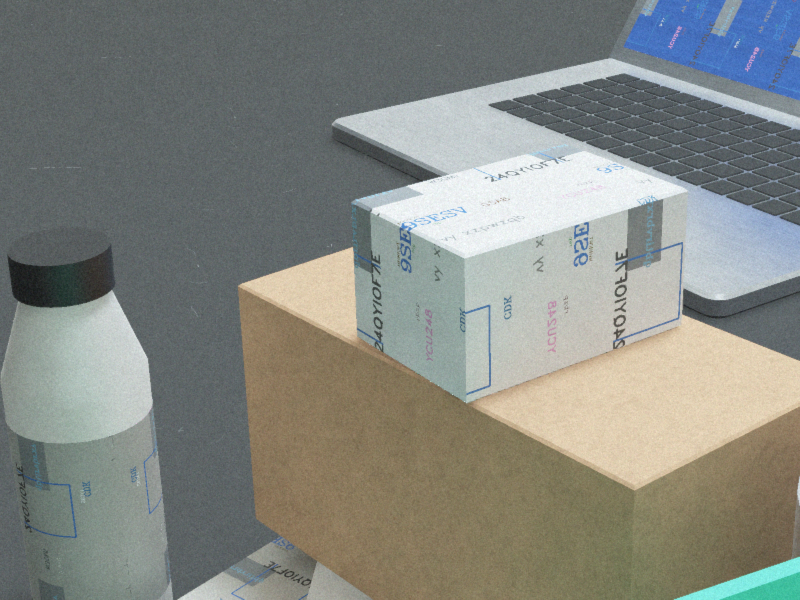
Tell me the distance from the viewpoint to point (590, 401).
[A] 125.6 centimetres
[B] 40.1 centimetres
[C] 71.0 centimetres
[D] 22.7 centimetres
[B]
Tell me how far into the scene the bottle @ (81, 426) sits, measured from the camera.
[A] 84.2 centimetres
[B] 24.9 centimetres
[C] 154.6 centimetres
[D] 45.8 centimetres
[D]
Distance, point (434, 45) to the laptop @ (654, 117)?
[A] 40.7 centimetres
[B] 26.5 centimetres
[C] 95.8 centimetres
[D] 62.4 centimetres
[B]
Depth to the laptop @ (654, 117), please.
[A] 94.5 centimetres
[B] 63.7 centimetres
[A]
